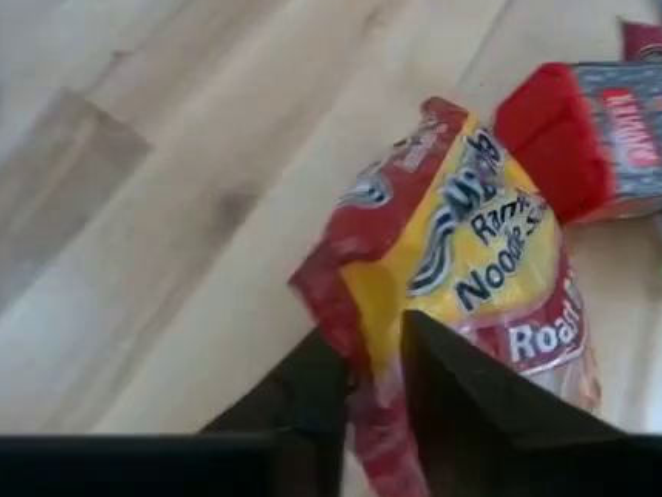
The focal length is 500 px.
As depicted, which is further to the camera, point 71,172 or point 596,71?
point 596,71

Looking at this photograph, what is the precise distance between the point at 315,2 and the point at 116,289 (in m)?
0.162

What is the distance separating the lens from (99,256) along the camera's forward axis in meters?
0.172

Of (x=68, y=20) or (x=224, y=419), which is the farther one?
(x=68, y=20)

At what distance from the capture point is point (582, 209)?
0.202 metres

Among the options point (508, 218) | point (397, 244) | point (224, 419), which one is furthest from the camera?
point (508, 218)

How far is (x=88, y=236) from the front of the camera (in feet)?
0.567

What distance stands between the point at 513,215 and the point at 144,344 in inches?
4.86

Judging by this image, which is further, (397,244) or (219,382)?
(219,382)

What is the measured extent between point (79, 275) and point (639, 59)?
27.0 cm

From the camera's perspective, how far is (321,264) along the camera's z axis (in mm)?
99

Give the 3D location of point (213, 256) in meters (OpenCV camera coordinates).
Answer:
(-0.043, 0.003, 0.184)

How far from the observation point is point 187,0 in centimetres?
21.6

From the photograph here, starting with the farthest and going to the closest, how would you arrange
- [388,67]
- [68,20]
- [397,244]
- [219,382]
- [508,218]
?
[388,67] → [68,20] → [219,382] → [508,218] → [397,244]

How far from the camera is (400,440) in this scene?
0.094m

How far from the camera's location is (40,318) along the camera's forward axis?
6.32 inches

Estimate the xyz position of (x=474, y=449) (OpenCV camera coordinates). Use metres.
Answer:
(0.019, 0.026, 0.065)

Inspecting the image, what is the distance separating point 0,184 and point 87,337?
0.061 m

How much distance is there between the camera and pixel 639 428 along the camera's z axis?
219mm

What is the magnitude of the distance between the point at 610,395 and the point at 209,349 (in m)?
0.175

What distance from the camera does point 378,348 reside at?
0.304ft

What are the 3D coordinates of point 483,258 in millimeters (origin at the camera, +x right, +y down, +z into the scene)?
(34, 2, 112)

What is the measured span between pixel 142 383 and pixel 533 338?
0.397 ft
